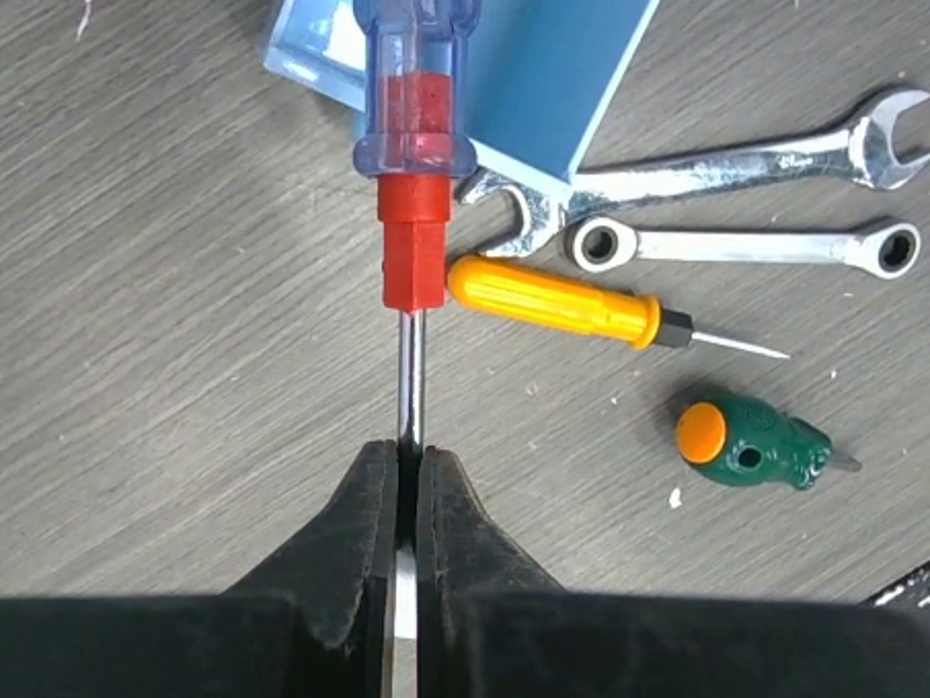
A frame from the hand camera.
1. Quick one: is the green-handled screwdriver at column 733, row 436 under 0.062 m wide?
yes
